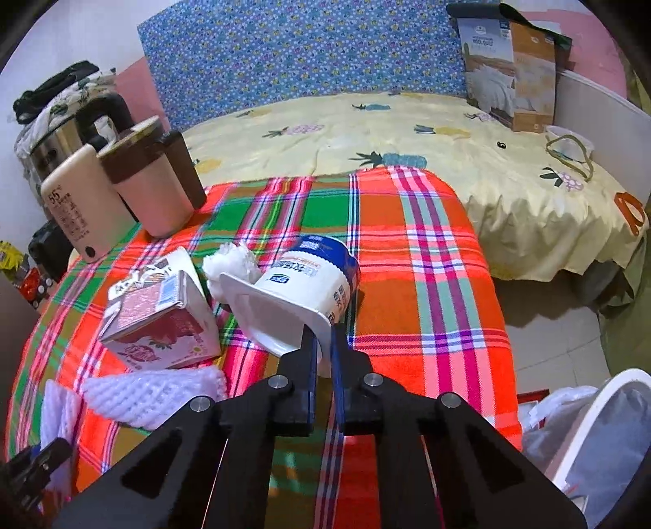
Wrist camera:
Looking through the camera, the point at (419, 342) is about 14 centimeters away.
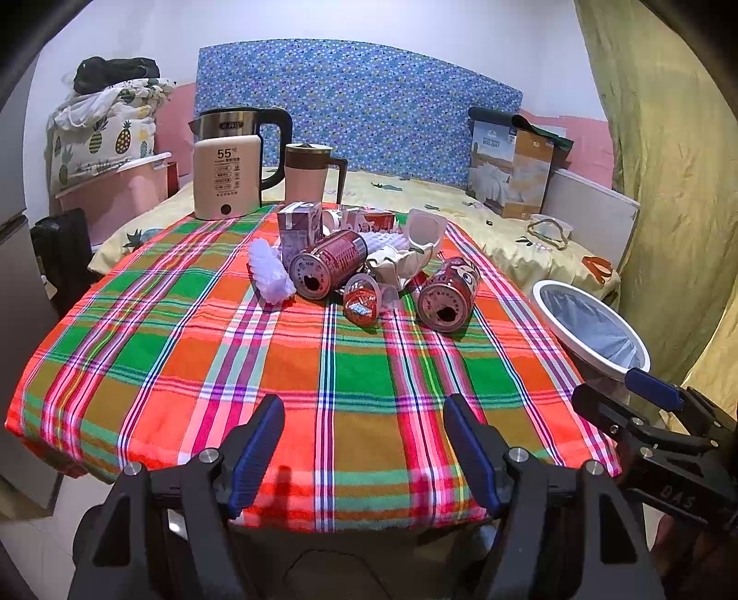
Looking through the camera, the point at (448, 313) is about 26 centimeters away.
